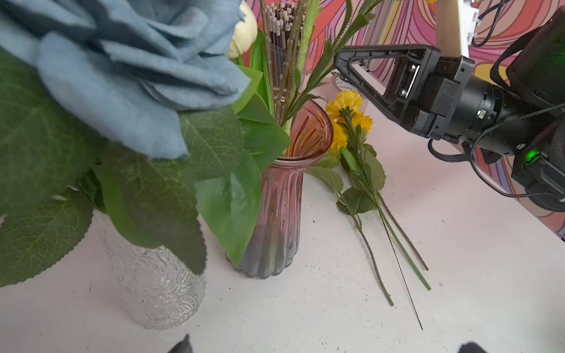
Operator: Work out how far the spot at pixel (210, 340) is from the camera's viewpoint. I need it in centimeters. Answer in JSON.
Robot: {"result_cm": 35.6}
Operator: How much is the distance from the spot at pixel (289, 275) to the spot at pixel (381, 264) in centimeters? Answer in JSON.
Robot: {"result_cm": 14.5}
Operator: In terms of distance from the camera, does the spot at pixel (347, 166) exceed the spot at pixel (381, 264)? Answer in JSON.
Robot: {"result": true}
Operator: camera to the spot at pixel (522, 118) distance pls
I need it in centimeters. Answer in JSON.
Robot: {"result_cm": 25.8}
Operator: How far is the spot at pixel (338, 308) away from the spot at pixel (210, 340) in centimeters? Answer in JSON.
Robot: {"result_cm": 16.1}
Operator: Judging by depth only, is the spot at pixel (289, 275) nearer to the viewer than the spot at pixel (26, 143)? Answer in JSON.
Robot: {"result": false}
Operator: From the camera, how far is the spot at pixel (338, 308) in centimeters? Answer in JSON.
Robot: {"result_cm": 39.5}
